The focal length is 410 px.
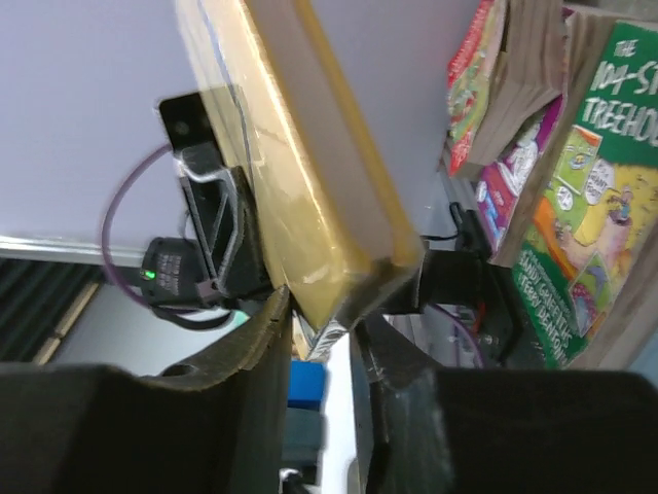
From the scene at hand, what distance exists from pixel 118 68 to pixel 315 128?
2.222 feet

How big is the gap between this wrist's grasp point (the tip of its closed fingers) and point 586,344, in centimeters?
17.5

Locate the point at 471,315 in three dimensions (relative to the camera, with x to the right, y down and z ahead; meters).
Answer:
(0.158, 0.083, 0.473)

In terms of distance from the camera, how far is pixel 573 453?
29 mm

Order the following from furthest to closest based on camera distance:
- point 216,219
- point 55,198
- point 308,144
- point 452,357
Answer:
point 55,198
point 452,357
point 216,219
point 308,144

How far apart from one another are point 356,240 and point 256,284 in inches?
5.76

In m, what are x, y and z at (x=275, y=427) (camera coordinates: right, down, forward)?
(-0.016, 0.046, 0.102)

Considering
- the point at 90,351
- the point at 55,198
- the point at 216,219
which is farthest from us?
the point at 90,351

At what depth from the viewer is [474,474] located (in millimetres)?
29

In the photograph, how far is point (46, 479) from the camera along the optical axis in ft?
0.097

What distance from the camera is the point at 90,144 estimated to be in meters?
0.698

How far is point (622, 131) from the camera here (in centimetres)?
22.2

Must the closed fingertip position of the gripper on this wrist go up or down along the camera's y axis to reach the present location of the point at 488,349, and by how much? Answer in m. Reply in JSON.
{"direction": "down", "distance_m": 0.090}

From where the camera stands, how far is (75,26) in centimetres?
57.7

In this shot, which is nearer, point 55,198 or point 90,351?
point 55,198

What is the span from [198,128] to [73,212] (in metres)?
0.668

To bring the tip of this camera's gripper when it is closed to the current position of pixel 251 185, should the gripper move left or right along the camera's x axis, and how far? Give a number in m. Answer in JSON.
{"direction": "left", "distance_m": 0.027}

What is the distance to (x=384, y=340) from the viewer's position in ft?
0.301

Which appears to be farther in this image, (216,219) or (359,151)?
(216,219)

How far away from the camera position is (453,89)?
56.4 cm

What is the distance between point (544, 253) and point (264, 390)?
271mm

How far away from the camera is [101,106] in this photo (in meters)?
0.655

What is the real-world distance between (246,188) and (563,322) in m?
0.223

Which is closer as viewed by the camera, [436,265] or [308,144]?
[308,144]

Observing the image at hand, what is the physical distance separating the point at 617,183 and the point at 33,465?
26.6cm

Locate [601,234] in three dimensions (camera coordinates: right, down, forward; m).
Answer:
(0.154, -0.006, 0.232)

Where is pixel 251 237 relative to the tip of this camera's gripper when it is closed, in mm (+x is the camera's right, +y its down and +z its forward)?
(-32, -22, 25)
